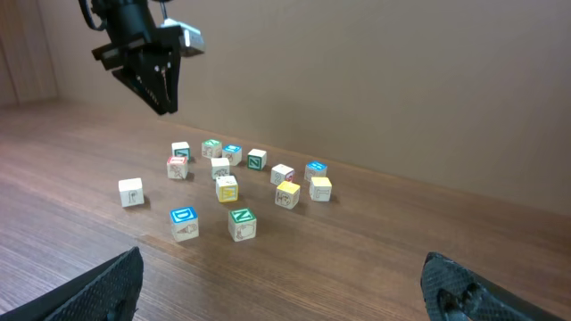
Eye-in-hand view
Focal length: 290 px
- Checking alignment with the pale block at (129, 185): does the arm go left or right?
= left
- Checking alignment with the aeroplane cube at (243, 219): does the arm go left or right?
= left
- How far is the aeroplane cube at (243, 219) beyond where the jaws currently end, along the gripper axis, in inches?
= 9.3
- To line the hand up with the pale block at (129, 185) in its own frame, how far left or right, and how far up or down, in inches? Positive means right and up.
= (-8.9, -5.5)
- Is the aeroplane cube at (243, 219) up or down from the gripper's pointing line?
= down
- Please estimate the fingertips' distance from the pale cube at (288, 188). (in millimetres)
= 364
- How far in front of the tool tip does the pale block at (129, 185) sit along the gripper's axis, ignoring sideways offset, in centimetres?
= 29.6
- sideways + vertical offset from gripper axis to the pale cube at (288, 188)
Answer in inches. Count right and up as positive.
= (0.3, -6.3)
